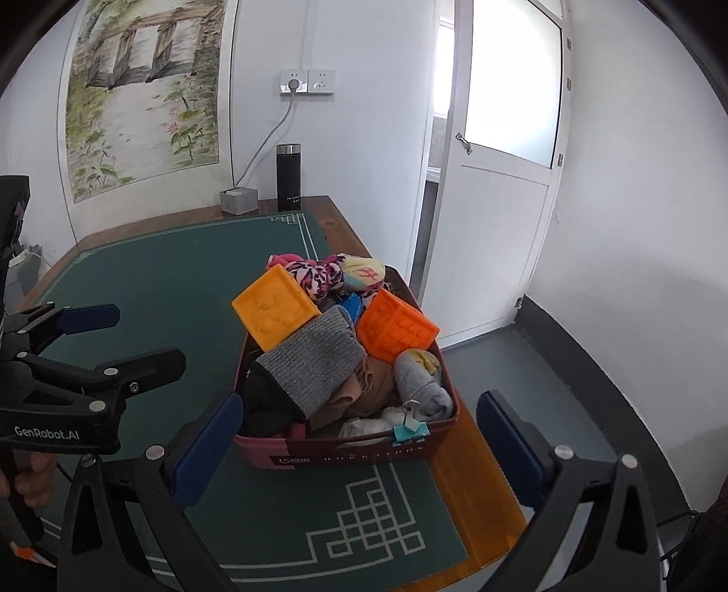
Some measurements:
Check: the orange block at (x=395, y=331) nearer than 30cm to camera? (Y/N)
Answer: Y.
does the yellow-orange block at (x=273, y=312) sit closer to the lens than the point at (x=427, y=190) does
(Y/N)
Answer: Y.
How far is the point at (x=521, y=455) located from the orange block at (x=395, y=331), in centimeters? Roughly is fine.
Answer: 18cm.
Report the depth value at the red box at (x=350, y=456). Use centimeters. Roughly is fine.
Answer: 19cm.
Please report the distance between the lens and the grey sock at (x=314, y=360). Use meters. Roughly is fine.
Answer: 0.21m.
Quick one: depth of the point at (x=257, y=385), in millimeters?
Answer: 182mm.
